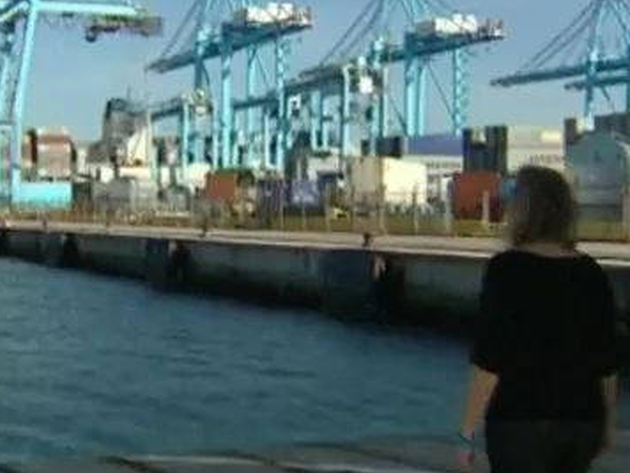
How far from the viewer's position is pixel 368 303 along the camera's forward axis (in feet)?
91.2

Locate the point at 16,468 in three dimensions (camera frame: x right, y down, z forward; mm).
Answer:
(-1490, 1159, 6999)

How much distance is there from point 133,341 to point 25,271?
83.3ft

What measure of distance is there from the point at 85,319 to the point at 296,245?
674cm

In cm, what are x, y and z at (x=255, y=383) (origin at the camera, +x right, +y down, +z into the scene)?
(-78, 194, 1859)

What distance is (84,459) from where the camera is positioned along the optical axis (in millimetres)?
7393

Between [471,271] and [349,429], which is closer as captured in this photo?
[349,429]

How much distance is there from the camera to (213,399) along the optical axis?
16974 millimetres

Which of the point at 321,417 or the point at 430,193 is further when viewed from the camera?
the point at 430,193

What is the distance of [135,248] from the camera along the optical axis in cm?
4446

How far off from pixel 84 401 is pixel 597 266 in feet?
43.5

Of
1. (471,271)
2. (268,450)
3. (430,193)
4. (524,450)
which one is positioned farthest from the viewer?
(430,193)

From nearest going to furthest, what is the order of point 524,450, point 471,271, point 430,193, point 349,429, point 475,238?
point 524,450
point 349,429
point 471,271
point 475,238
point 430,193

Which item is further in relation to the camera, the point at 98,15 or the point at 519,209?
the point at 98,15

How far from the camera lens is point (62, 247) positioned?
51671 millimetres

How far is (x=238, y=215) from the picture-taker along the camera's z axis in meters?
55.2

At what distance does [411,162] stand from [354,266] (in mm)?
31967

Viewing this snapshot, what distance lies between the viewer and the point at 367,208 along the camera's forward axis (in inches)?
1799

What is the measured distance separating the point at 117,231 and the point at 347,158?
17612 mm

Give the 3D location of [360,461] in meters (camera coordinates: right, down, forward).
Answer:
(0.23, 1.16, 7.27)

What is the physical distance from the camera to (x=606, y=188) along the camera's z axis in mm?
33968

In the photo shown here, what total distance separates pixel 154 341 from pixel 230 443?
10970 millimetres

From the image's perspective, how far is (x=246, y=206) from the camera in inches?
2344
